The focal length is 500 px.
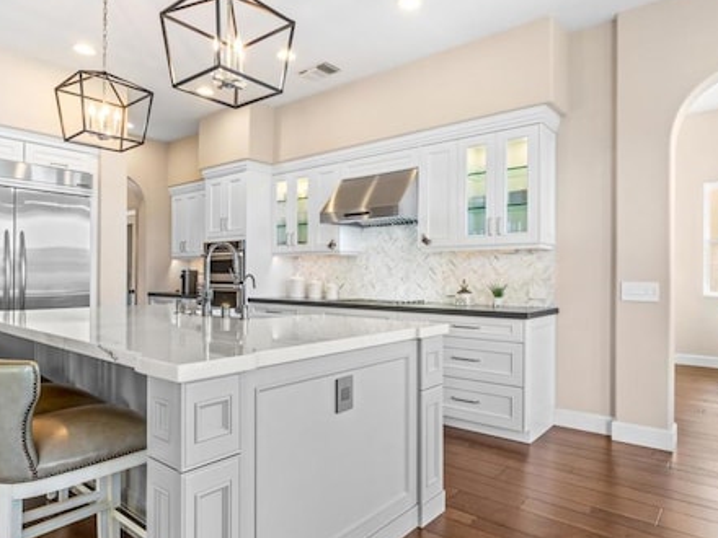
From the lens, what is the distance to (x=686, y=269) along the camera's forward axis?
6351 millimetres

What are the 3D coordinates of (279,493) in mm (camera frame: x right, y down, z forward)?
(-274, 785, 1735)

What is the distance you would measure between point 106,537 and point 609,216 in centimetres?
381

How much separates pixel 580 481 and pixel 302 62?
4.09m

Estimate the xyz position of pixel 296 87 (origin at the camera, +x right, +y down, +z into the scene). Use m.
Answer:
(-0.66, -1.93, 5.30)

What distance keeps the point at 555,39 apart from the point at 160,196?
571 cm

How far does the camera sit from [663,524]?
235 centimetres

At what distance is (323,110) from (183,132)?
2625 mm

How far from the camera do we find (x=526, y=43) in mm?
3860

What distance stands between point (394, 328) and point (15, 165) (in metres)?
4.23

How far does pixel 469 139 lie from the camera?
13.9 ft

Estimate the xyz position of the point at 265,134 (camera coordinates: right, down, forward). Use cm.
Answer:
(-109, -157, 584)

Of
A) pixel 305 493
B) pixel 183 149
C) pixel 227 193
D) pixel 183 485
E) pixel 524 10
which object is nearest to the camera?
pixel 183 485

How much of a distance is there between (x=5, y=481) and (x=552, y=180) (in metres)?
3.89

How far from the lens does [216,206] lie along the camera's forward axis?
20.3 feet

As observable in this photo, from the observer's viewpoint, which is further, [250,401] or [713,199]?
[713,199]

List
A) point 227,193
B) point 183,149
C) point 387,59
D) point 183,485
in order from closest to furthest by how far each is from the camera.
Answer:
1. point 183,485
2. point 387,59
3. point 227,193
4. point 183,149

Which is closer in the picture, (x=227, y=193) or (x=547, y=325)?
(x=547, y=325)

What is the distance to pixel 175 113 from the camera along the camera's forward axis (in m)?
6.18

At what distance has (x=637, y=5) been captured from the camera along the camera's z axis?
357 centimetres

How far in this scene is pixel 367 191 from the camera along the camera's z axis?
4.83 metres

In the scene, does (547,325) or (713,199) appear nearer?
(547,325)

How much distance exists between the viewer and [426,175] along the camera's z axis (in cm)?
450
